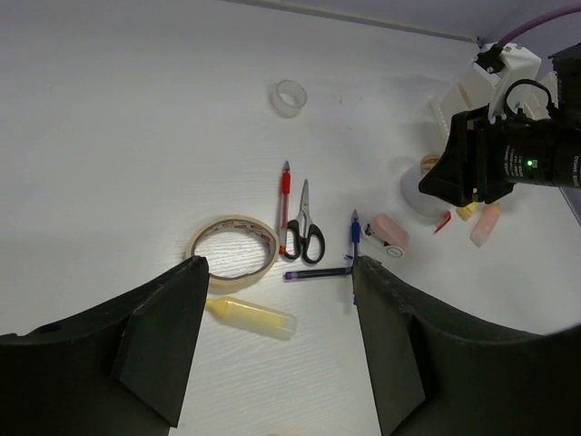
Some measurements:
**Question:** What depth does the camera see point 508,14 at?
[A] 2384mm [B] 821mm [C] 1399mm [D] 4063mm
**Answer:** B

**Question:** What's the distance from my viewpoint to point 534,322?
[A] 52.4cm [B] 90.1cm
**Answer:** A

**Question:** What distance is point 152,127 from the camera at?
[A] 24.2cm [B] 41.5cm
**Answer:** B

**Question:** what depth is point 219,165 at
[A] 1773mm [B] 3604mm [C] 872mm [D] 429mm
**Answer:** D

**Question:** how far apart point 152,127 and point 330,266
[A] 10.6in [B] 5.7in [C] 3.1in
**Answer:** A

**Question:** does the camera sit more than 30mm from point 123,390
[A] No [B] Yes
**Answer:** B

